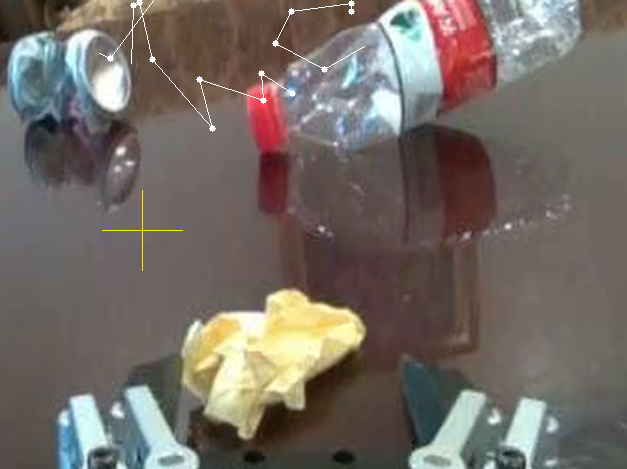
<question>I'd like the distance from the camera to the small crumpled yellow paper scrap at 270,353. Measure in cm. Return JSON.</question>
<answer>{"result_cm": 21}</answer>
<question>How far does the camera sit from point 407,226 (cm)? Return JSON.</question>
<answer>{"result_cm": 31}</answer>
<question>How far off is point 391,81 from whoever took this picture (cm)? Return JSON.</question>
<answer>{"result_cm": 36}</answer>
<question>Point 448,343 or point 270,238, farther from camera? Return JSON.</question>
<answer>{"result": "point 270,238"}</answer>
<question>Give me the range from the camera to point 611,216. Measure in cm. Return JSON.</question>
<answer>{"result_cm": 30}</answer>
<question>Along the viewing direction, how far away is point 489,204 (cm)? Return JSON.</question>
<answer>{"result_cm": 32}</answer>
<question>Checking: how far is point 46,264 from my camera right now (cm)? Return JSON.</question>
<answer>{"result_cm": 31}</answer>
